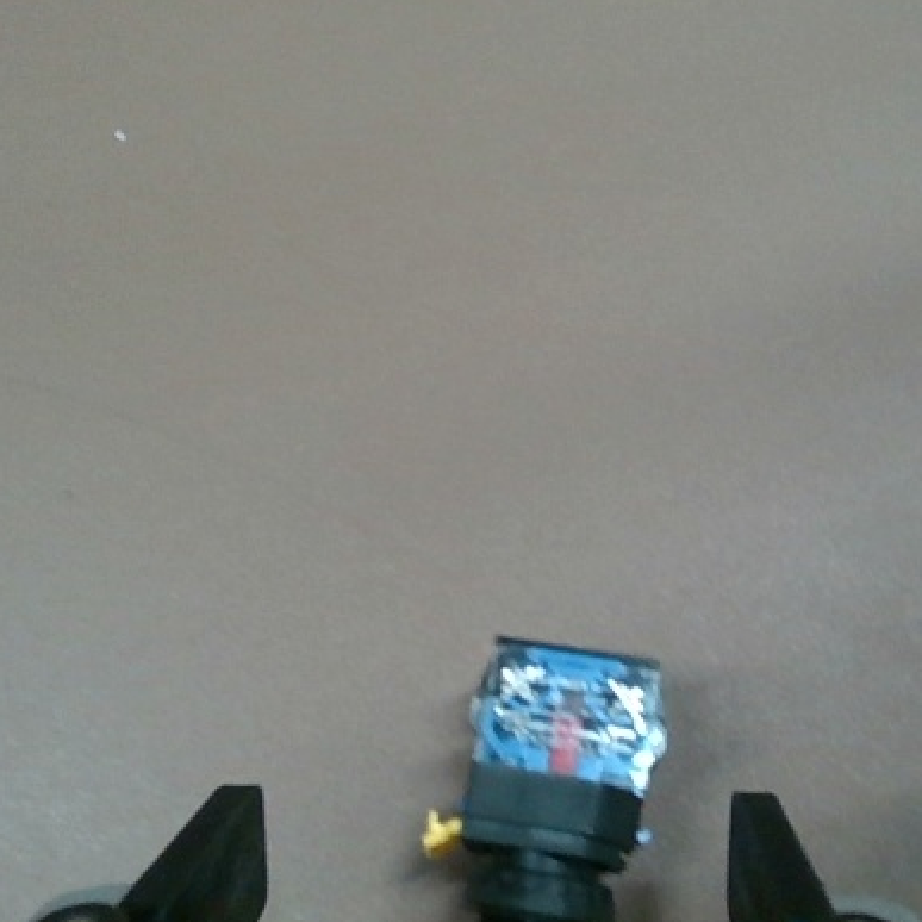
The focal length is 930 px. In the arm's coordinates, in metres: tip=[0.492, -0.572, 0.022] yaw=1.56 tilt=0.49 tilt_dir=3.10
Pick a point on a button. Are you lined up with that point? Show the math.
Button: pixel (494, 815)
Going straight down, the gripper lands at: (497, 859)
Gap right in the picture: about 0.000 m
Gap up in the picture: about 0.007 m
Picture right, in the arm's axes = (cos(yaw), sin(yaw)) = (cos(1.56), sin(1.56)) = (0.011, 1.000)
Picture up, in the arm's axes = (-sin(yaw), cos(yaw)) = (-1.000, 0.011)
Move = gap right * picture right + gap up * picture up = 0.000 * (0.011, 1.000) + 0.007 * (-1.000, 0.011) = (-0.007, 0.000) m
Target = tip + move = (0.492, -0.572) + (-0.007, 0.000) = (0.485, -0.572) m
Length of the move = sqrt((-0.007)^2 + 0.000^2) = 0.007 m
Lined up (within 0.02 m)? 0.007 < 0.02, so yes
